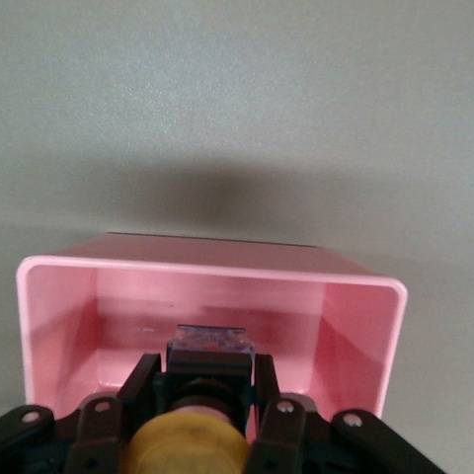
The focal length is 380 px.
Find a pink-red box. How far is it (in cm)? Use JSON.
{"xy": [103, 301], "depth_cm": 20.9}
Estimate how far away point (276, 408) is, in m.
0.115
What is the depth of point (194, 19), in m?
0.180
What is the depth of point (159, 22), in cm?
17.9
